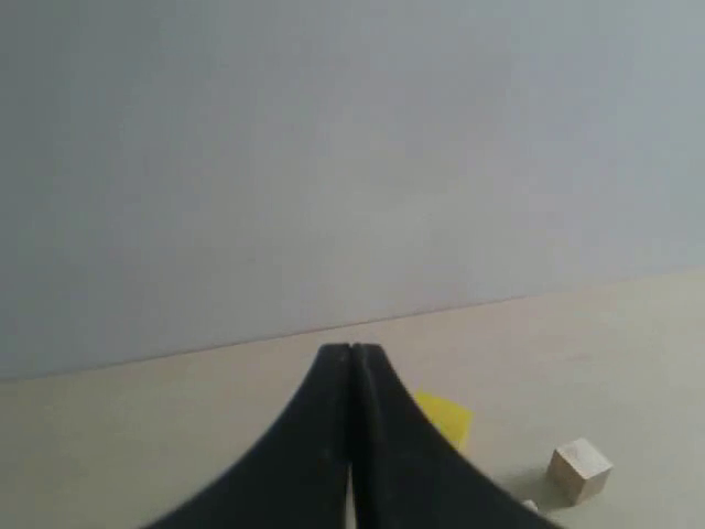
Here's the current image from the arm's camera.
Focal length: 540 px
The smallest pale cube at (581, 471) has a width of 5.7 centimeters.
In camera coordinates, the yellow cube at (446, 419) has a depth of 53.9 centimeters.
